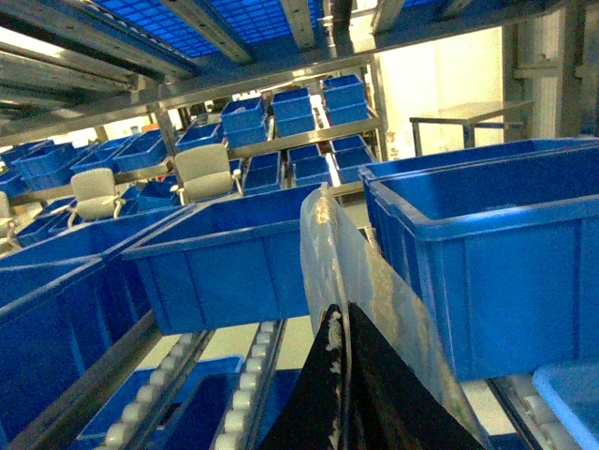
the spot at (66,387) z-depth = 20.6 inches
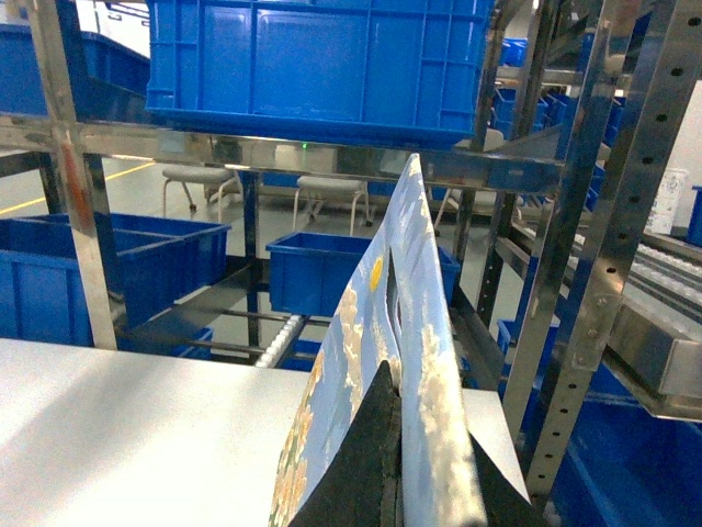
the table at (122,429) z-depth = 21.5 inches
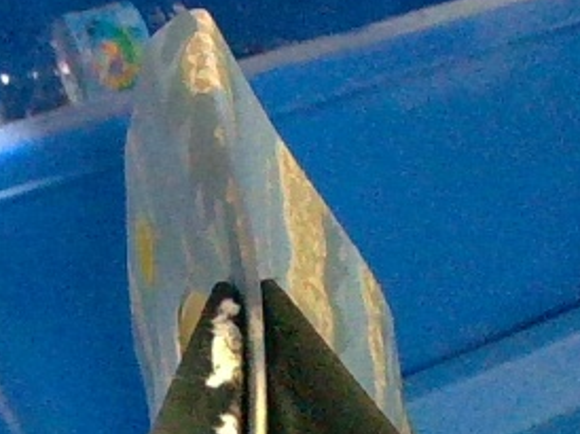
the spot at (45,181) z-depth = 9.1 inches
